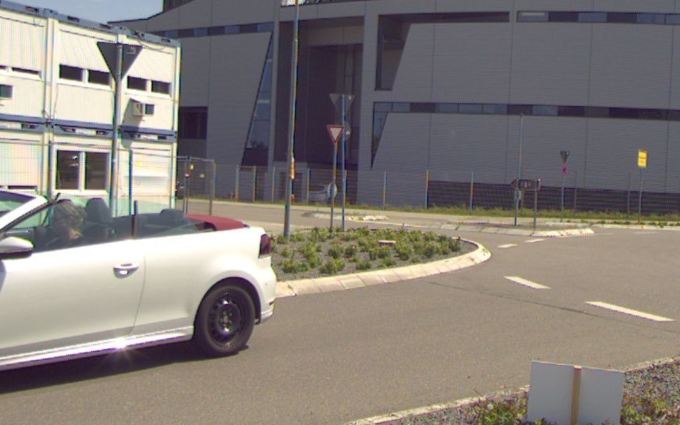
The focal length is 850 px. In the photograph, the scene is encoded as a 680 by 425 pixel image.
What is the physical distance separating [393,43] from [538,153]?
57.6 feet

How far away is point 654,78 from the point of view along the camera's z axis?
5583cm

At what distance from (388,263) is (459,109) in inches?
1844

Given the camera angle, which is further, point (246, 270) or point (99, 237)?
point (246, 270)

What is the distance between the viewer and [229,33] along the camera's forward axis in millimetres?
68936

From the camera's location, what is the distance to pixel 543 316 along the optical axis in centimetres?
910

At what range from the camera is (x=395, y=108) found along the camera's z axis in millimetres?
60611

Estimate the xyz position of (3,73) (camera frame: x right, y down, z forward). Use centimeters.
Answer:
(-816, -325, 2072)

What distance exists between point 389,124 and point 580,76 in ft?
44.5

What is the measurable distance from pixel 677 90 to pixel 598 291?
4904 centimetres

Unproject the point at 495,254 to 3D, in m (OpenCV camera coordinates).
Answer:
(3.05, 0.79, 16.52)

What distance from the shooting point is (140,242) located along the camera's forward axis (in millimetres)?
6653

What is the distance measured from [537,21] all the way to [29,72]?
139 ft

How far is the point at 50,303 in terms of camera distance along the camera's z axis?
6.07m

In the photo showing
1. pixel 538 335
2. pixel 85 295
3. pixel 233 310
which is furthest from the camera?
pixel 538 335

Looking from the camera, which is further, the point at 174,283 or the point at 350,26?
the point at 350,26

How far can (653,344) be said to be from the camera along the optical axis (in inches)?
305

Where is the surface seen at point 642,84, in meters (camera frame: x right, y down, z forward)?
(20.09, -8.15, 55.91)

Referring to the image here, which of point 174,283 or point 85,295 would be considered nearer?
point 85,295

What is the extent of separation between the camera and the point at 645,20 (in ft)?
183

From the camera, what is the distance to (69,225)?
6207 millimetres

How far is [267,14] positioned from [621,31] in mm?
26966

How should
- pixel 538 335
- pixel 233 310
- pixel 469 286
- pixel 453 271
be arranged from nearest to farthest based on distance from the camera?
pixel 233 310 → pixel 538 335 → pixel 469 286 → pixel 453 271
